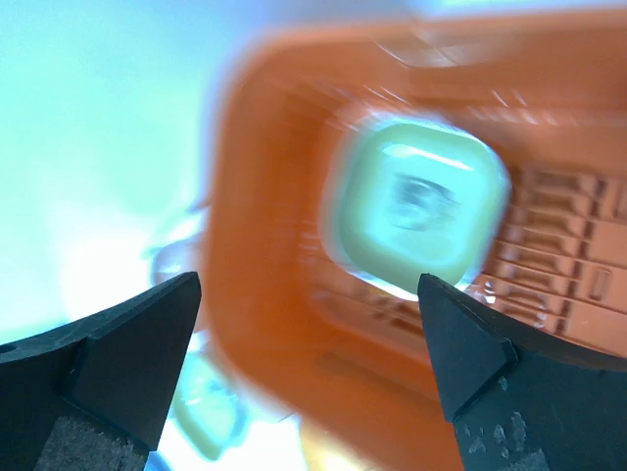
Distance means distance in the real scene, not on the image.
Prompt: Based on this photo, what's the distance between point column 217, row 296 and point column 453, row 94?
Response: about 0.265 m

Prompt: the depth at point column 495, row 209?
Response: about 0.316 m

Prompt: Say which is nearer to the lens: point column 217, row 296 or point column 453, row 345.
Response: point column 453, row 345

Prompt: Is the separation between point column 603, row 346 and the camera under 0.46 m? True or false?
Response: true

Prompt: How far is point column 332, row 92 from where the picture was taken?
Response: about 0.349 m

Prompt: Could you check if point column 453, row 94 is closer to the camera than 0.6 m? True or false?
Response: true

